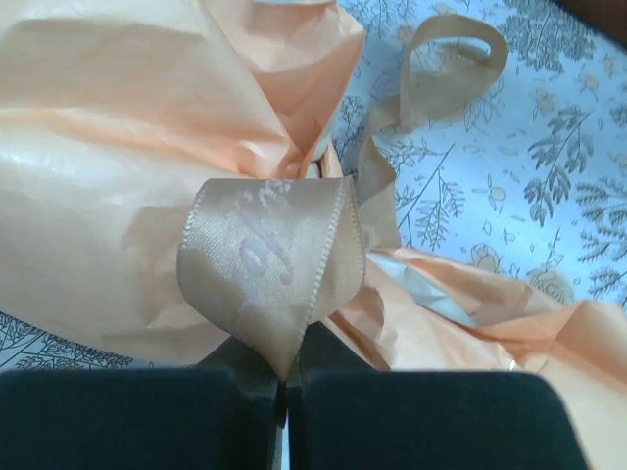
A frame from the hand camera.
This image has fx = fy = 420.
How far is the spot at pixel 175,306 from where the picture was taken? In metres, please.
0.148
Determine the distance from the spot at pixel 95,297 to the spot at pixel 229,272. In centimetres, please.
8.1
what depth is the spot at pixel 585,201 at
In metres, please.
0.267
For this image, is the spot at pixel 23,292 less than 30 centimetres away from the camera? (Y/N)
Y
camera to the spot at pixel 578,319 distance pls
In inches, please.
7.0
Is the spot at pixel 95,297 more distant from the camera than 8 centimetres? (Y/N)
Y
